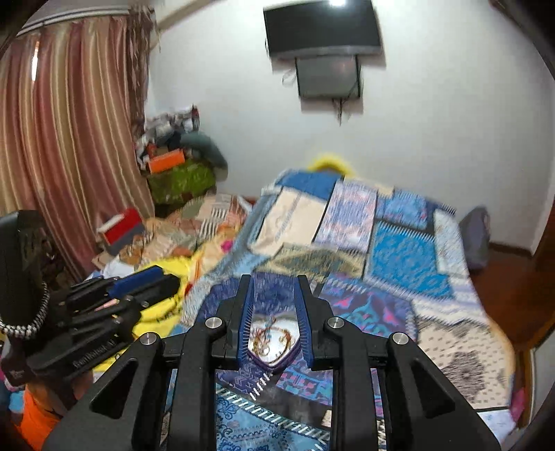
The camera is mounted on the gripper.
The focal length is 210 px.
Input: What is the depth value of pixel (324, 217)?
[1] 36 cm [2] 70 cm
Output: 2
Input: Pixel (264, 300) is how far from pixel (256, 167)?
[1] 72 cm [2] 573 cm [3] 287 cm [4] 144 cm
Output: 4
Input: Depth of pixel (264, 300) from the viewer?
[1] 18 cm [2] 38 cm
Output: 2
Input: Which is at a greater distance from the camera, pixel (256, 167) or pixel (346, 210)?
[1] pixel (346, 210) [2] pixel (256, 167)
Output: 2
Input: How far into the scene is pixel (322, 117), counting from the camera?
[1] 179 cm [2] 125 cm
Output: 2
